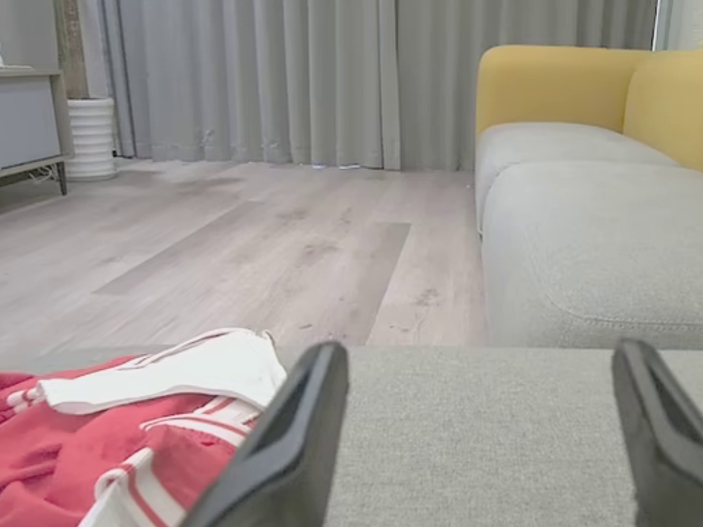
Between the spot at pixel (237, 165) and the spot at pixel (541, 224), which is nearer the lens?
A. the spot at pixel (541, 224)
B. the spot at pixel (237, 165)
A

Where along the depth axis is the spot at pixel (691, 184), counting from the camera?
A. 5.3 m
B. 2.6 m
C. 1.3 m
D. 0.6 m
C

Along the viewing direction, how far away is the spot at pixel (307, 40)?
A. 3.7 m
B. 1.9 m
A

